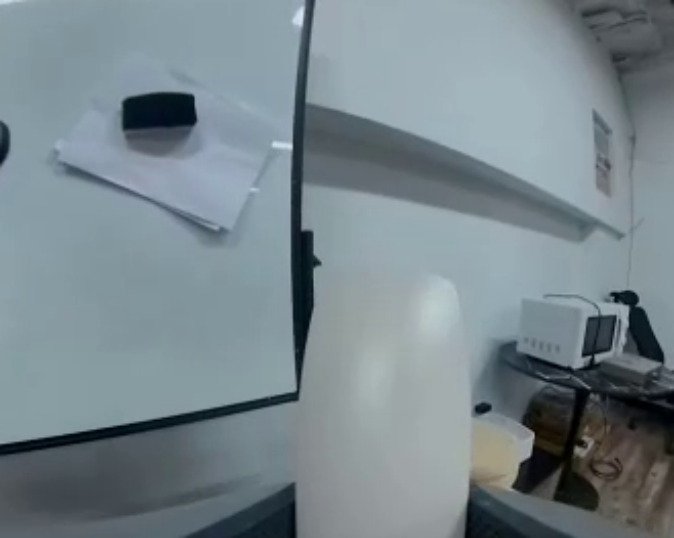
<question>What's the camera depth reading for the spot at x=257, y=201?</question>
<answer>0.553 m</answer>
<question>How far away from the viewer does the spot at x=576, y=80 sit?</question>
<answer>1.519 m</answer>
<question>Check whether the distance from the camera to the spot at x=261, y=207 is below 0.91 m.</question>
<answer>yes</answer>
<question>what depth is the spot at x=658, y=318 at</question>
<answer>1.702 m</answer>
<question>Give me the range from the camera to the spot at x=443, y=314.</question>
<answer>0.086 m</answer>
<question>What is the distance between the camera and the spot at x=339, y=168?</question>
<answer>0.975 m</answer>
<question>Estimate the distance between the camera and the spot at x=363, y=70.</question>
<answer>0.833 m</answer>
